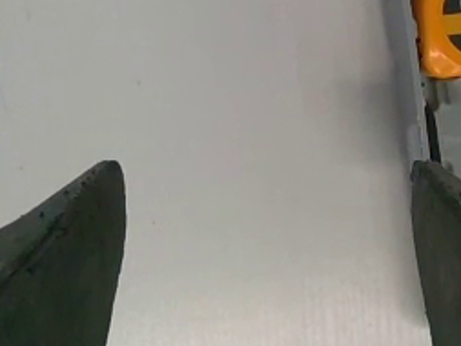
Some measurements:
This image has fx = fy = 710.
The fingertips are 0.177 metres off the table.
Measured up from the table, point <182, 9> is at 0.000 metres.
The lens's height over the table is 0.319 metres.
